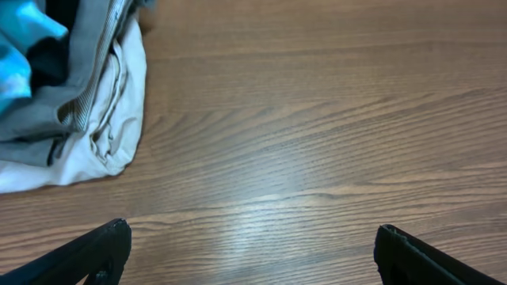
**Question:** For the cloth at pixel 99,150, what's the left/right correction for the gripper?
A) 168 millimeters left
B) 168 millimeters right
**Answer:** A)

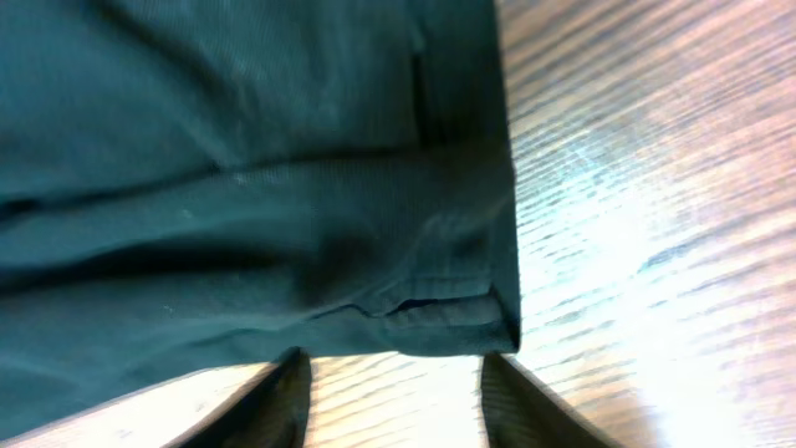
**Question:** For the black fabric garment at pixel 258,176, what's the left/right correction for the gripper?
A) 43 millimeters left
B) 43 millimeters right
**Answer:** A)

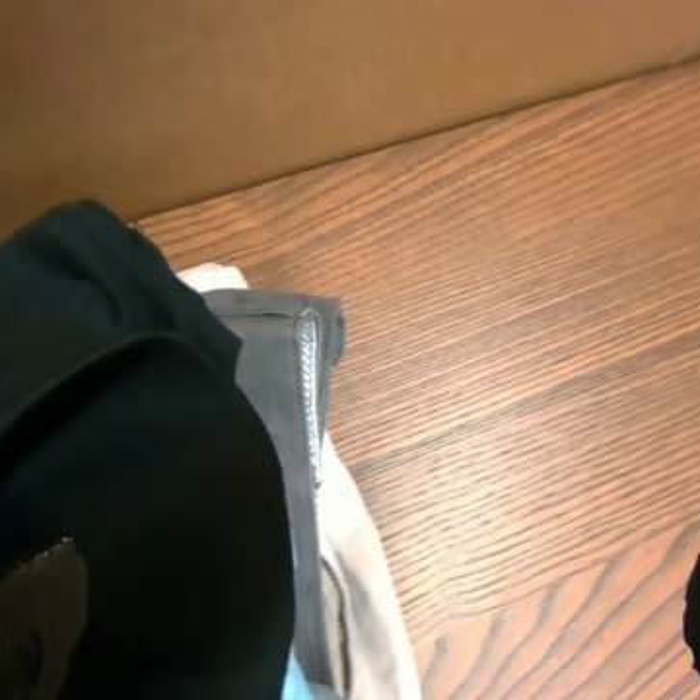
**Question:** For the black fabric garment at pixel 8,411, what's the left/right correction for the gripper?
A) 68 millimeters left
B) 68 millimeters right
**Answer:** A)

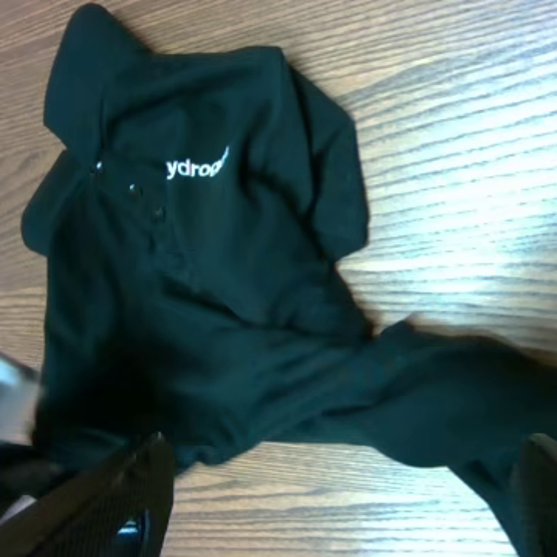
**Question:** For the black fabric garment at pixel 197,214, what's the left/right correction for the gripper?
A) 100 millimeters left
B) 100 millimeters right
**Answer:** A)

